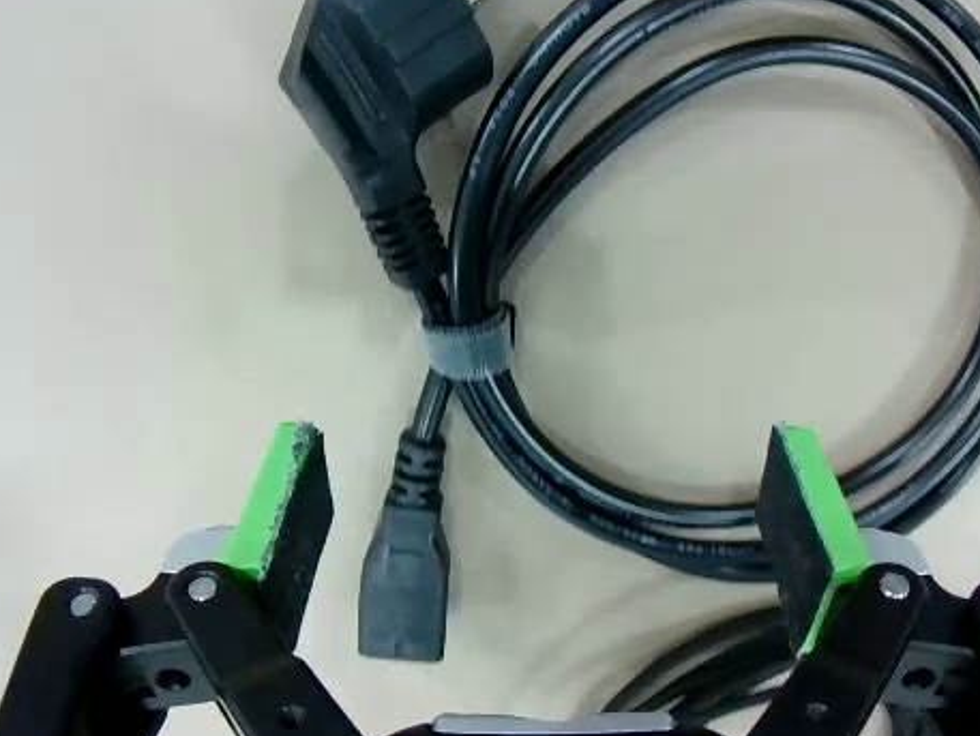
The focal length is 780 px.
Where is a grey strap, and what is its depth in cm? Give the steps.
Location: (464, 352)
Edge pixels: (428, 356), (510, 338)
Size in pixels = sqrt((510 - 428)^2 + (356 - 338)^2) = 84 px
Actual size: about 1.8 cm
Distance from the camera = focal length * actual size / size in pixels = 780 * 1.8 / 84 = 16.7 cm
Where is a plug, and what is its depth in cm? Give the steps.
Location: (402, 599)
Edge pixels: (369, 543), (446, 548)
Size in pixels = sqrt((446 - 369)^2 + (548 - 543)^2) = 77 px
Actual size: about 1.9 cm
Distance from the camera = focal length * actual size / size in pixels = 780 * 1.9 / 77 = 19.2 cm
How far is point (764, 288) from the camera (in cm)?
18.1
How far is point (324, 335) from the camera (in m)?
0.182
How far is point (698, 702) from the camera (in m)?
0.198
